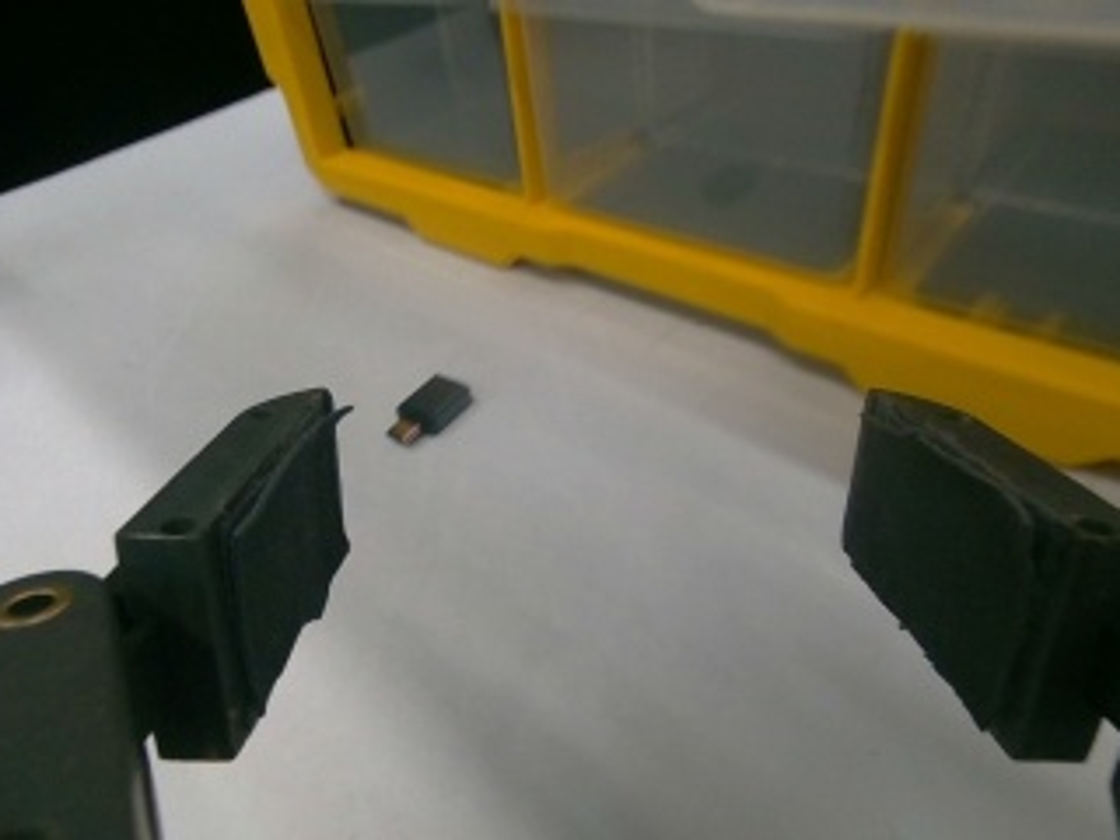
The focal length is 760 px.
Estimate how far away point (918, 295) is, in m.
0.20
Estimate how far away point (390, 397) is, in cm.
24.1
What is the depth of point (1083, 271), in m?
0.17
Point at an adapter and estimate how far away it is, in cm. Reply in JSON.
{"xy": [428, 411], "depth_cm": 22.4}
